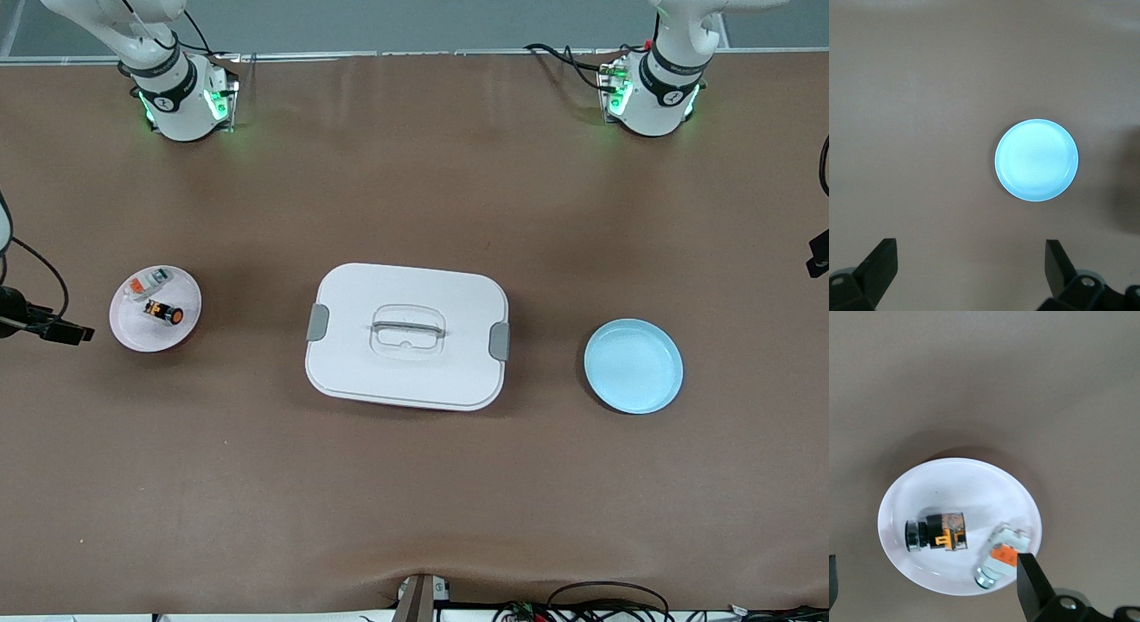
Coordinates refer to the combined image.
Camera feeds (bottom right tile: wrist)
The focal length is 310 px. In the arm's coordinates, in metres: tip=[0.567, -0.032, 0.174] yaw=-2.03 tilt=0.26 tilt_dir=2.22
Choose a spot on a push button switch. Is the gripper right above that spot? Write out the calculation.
Push button switch: at (1004, 558)
Where the gripper would land: (954, 447)
Offset right in the picture ≈ 0.059 m
Offset up in the picture ≈ -0.119 m
Picture right, in the arm's axes = (cos(yaw), sin(yaw)) = (cos(-2.03), sin(-2.03)) = (-0.443, -0.896)
Picture up, in the arm's axes = (-sin(yaw), cos(yaw)) = (0.896, -0.443)
Move = offset right * picture right + offset up * picture up = 0.059 * (-0.443, -0.896) + (-0.119) * (0.896, -0.443) = (-0.133, 0.000) m
Goal = tip + move = (0.567, -0.032) + (-0.133, 0.000) = (0.434, -0.032) m
Length of the move = sqrt((-0.133)^2 + 0.000^2) = 0.133 m
Lined up (within 0.02 m)? 0.133 >= 0.02, so no
